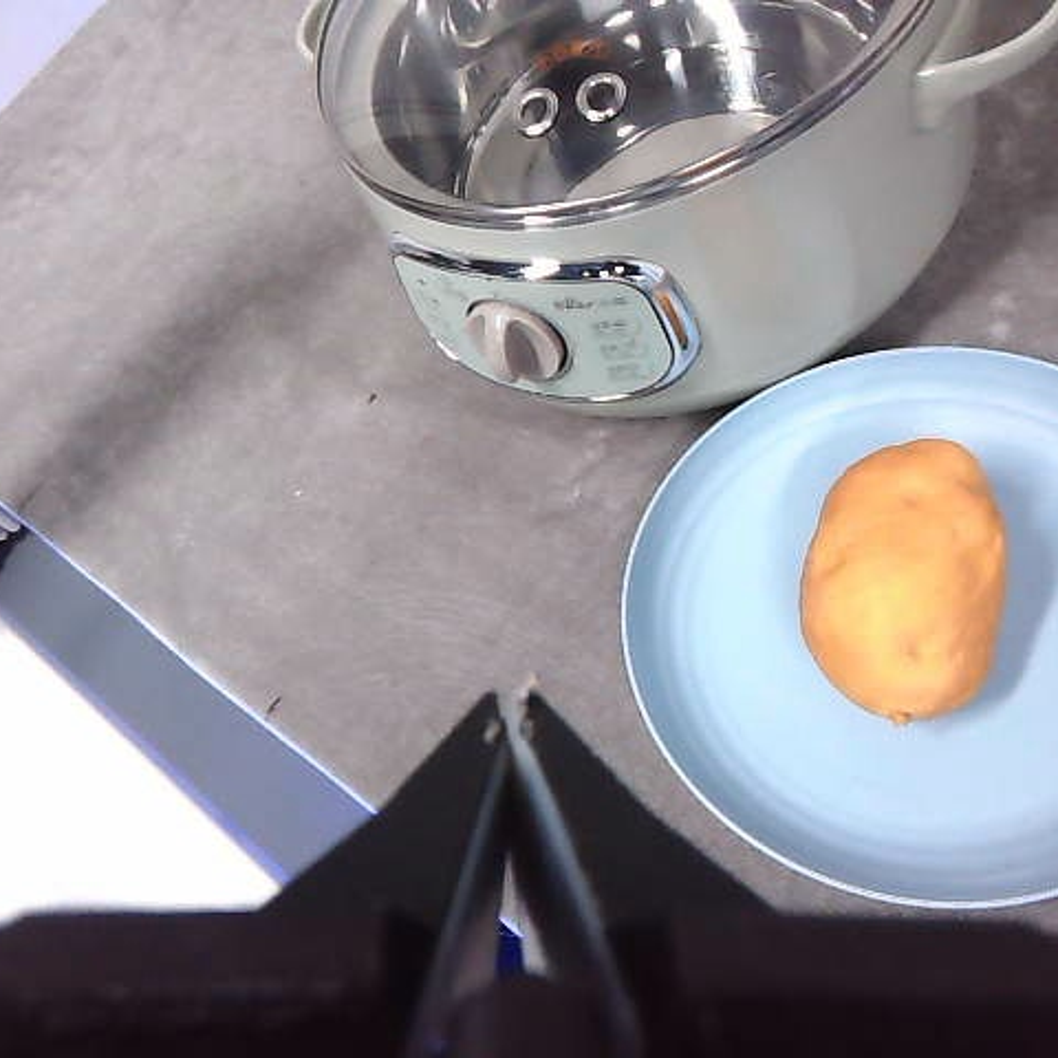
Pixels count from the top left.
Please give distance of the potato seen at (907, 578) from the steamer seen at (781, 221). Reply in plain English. Roughly 12.1 centimeters in a straight line.
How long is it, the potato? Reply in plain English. 9.2 centimeters end to end.
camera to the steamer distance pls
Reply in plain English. I'd estimate 32.4 centimeters.
